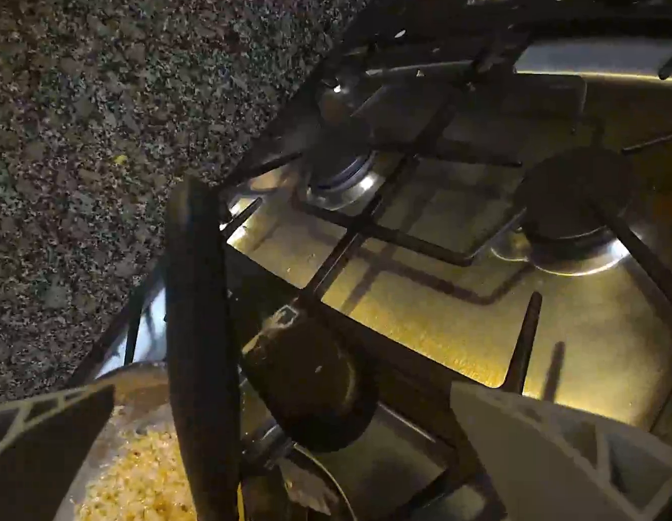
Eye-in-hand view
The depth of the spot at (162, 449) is 25.3 centimeters.
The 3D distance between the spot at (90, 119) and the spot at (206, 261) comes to 49.0 centimeters.
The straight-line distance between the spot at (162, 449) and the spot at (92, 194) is 36.4 centimeters.
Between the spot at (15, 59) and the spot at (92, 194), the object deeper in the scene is the spot at (92, 194).
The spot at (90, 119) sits 49.6 centimeters from the camera.
